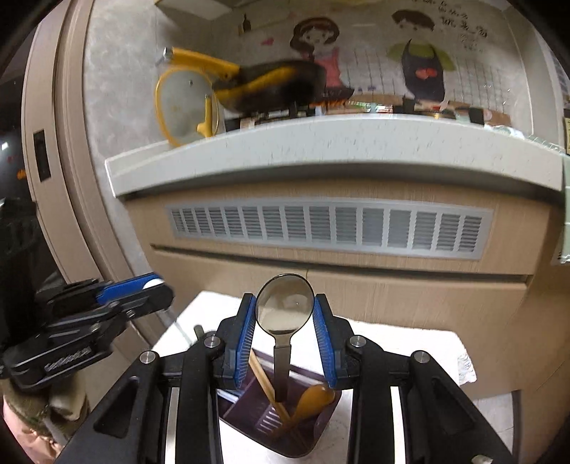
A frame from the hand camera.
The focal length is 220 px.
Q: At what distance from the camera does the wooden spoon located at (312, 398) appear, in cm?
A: Approx. 17 cm
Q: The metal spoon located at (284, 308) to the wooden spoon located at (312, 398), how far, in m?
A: Approx. 0.12 m
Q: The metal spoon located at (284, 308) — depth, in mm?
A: Approx. 122 mm
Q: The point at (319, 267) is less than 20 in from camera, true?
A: Yes
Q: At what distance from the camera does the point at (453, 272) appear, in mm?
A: Approx. 271 mm
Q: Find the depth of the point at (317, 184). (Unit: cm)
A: Approx. 28 cm
